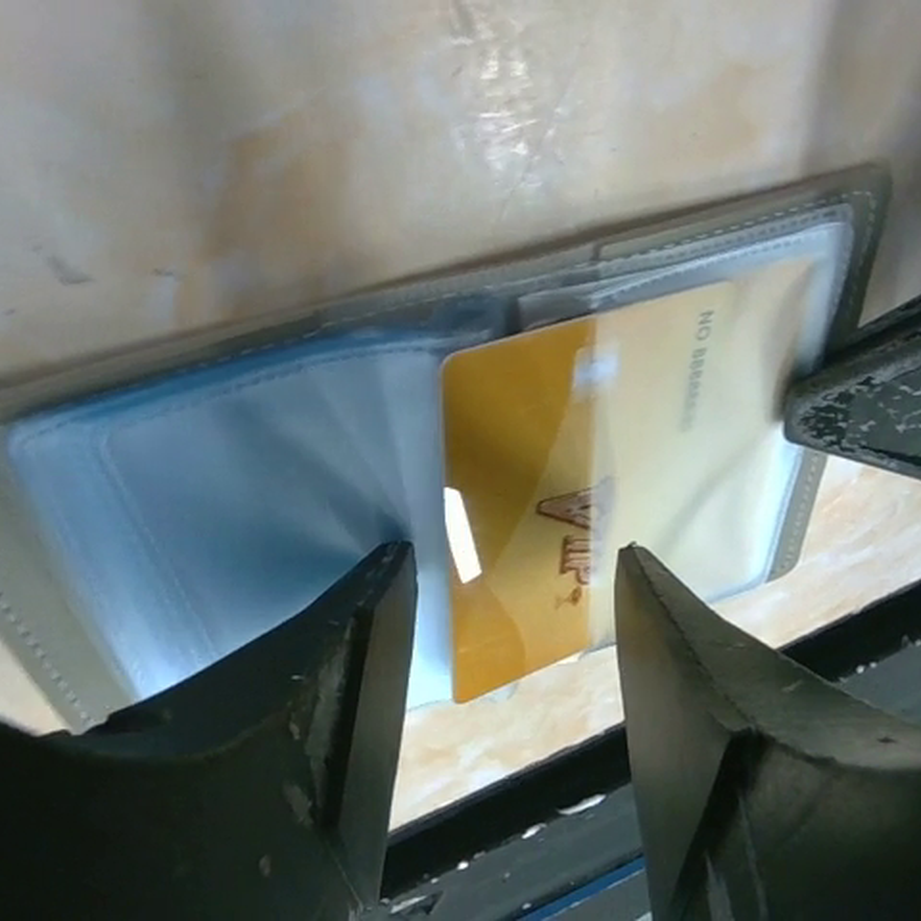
How far should the end effector advance along its axis to be level with the yellow credit card at pixel (x=611, y=411)?
Options: 4 centimetres | 2 centimetres
2 centimetres
Sideways adjustment for the yellow credit card at pixel (x=611, y=411)? A rough figure will do.
right by 2 centimetres
